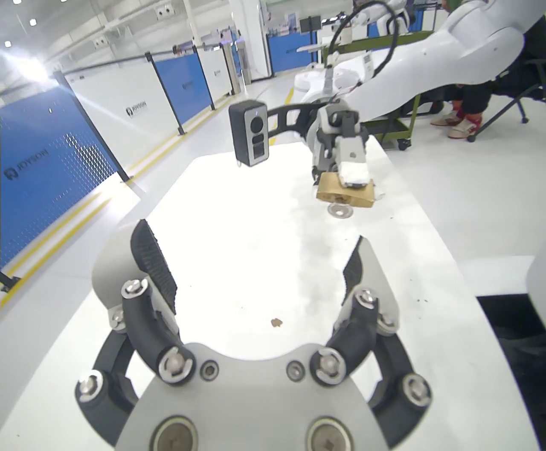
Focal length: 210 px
Distance (the point at (301, 247), the point at (215, 64)) (mm) = 5226
the point at (215, 64) depth estimate (mm) = 4139
sensor-to-point at (96, 314) distance (mm) = 323
the point at (448, 236) z-depth (mm) = 1021
distance the point at (401, 80) to the point at (48, 195) (mm) = 2452
sensor-to-point at (301, 247) distance (mm) = 343
